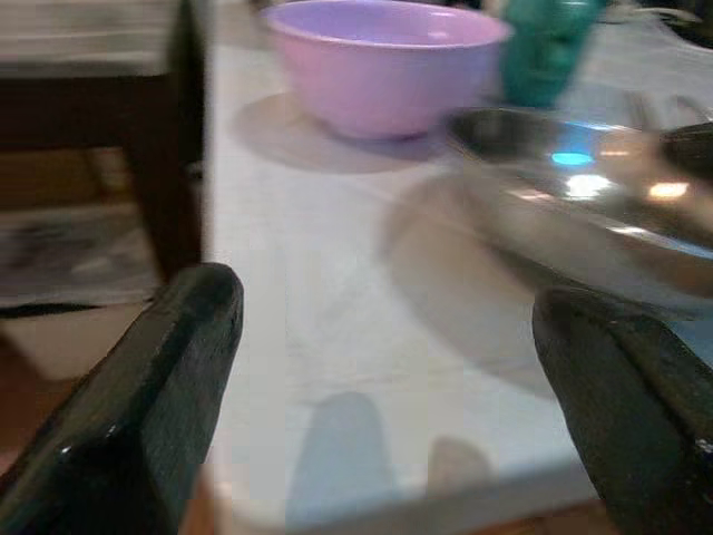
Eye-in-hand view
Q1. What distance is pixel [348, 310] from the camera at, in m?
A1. 0.174 m

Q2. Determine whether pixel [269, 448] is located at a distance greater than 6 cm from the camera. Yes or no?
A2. yes

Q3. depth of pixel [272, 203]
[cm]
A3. 22.8 cm

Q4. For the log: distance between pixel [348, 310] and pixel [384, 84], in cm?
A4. 12.9 cm

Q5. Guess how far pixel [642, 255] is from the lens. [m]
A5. 0.135 m

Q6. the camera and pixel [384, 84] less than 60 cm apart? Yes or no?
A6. yes

